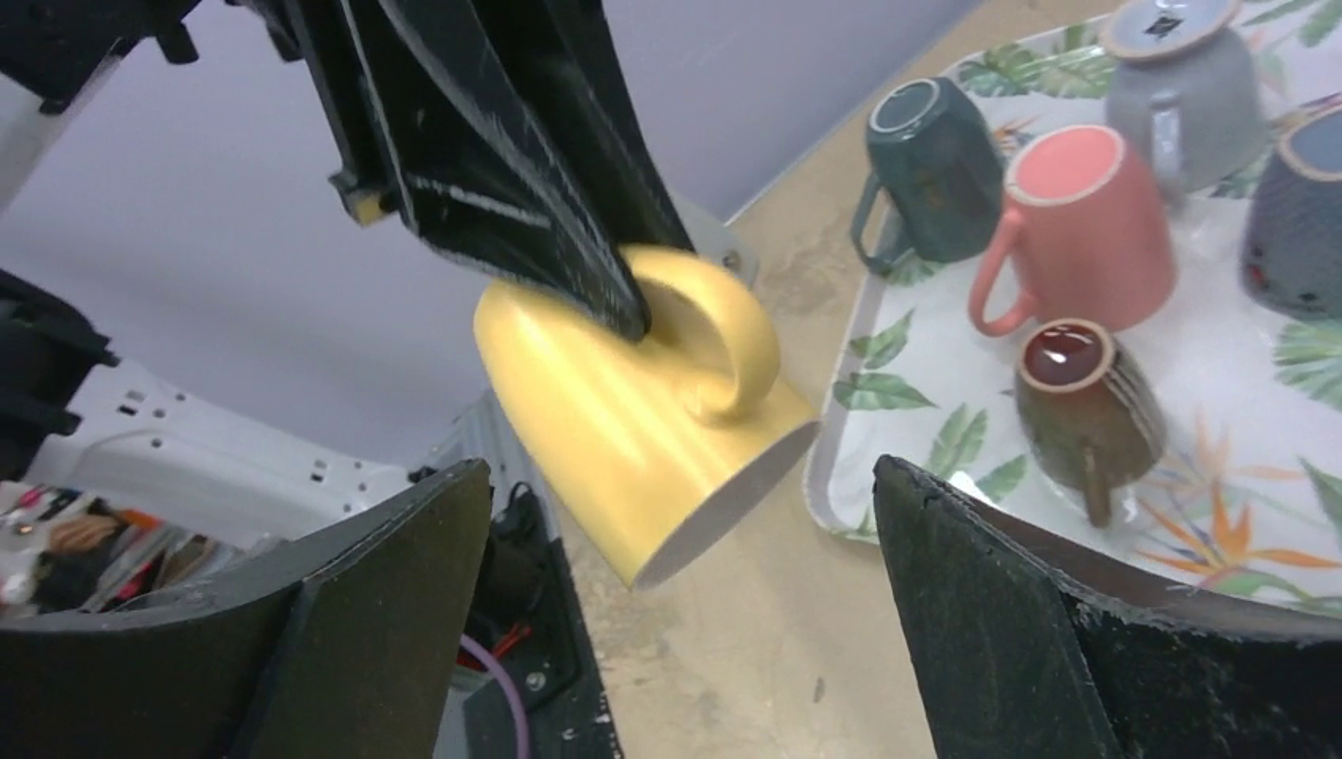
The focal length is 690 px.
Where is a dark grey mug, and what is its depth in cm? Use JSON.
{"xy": [1293, 236], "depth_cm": 31.8}
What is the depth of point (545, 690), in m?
0.52
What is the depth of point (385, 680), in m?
0.10
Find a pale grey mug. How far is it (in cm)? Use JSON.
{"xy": [1181, 101], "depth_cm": 38.1}
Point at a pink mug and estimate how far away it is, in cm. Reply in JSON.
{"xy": [1083, 230], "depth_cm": 35.3}
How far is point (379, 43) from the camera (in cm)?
16.4
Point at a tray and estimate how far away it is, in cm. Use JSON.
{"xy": [1227, 525], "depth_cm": 32.3}
